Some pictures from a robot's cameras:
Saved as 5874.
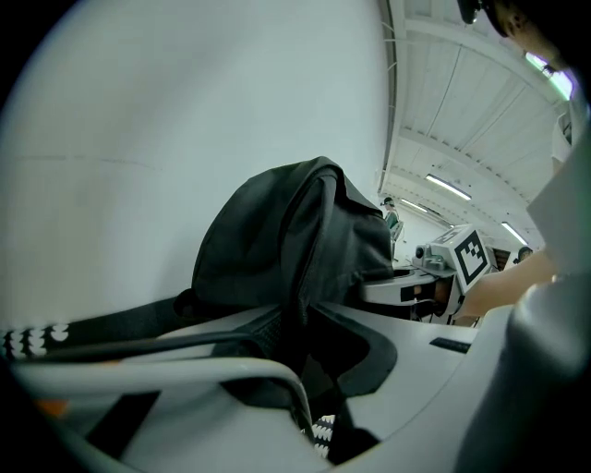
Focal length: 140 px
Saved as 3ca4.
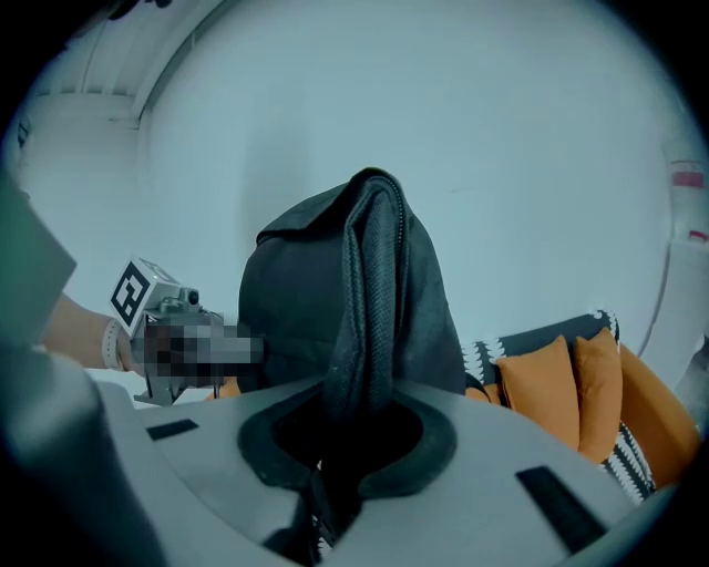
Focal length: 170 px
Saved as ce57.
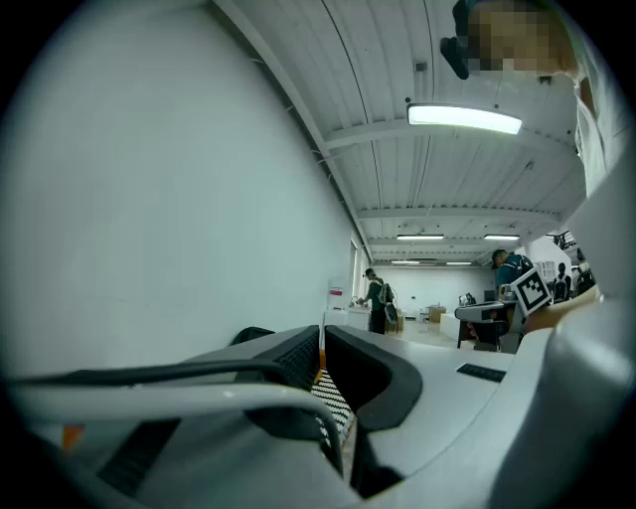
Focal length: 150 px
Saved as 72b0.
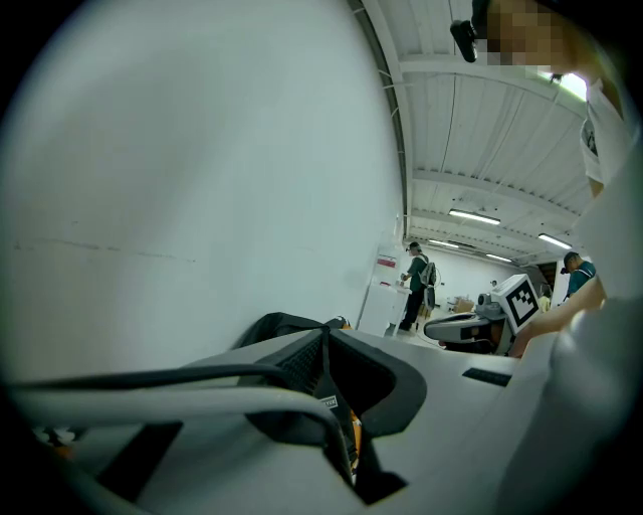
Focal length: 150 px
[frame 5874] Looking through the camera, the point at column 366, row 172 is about 150.1 cm away.
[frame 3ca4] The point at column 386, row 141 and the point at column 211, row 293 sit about 91.8 cm from each other.
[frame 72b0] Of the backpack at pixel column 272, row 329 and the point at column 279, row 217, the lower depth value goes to the backpack at pixel column 272, row 329.
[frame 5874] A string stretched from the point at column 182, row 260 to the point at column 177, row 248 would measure 3.5 cm.
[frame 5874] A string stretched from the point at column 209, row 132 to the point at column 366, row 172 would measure 174.2 cm.
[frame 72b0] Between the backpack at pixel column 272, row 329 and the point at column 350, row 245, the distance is 63.4 cm.
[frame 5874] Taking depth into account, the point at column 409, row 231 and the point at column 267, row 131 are 702.7 cm apart.
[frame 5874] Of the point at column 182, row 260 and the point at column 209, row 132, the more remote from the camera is the point at column 182, row 260.
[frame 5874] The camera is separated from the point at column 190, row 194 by 23.0 cm.
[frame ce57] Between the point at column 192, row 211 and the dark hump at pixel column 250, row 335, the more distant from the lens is the dark hump at pixel column 250, row 335.
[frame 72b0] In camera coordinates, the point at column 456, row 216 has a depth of 304.5 cm.
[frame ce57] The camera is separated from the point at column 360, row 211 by 301.2 cm.
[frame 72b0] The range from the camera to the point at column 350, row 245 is 85.3 cm.
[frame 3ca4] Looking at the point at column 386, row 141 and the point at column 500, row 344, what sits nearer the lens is the point at column 386, row 141.
